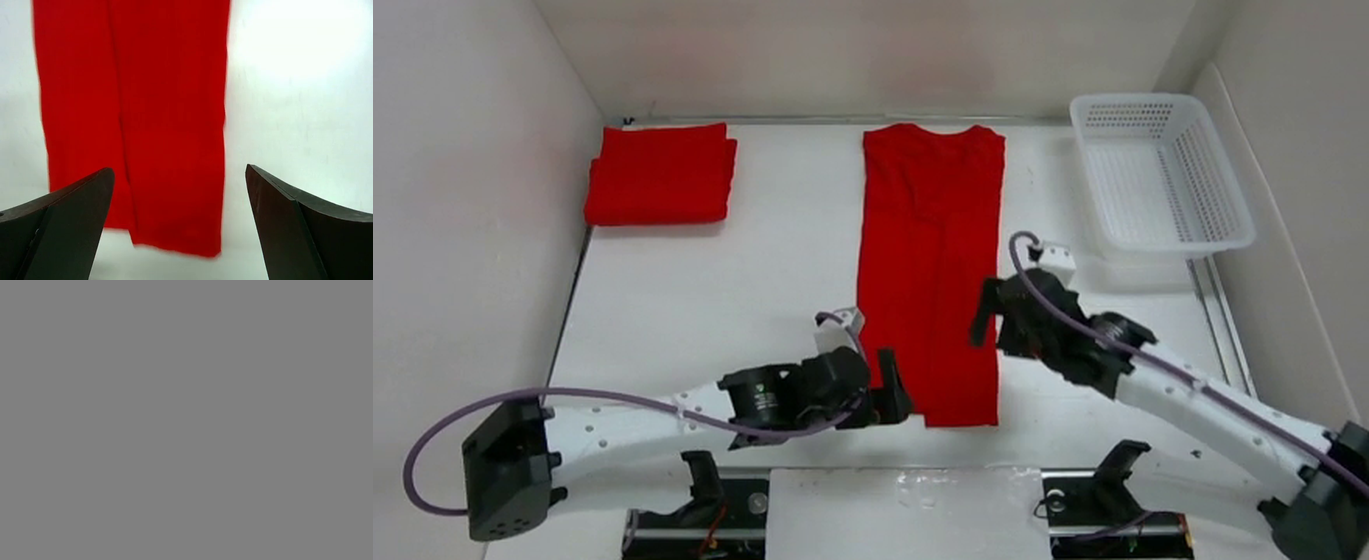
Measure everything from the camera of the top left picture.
Teleop check — nudging the hand 3 inches forward, would it still be short of the t-shirt @ 135,117? Yep.
Where is the t-shirt @ 135,117 left-right relative to the gripper fingers, and how far? 2.2 inches to the left.
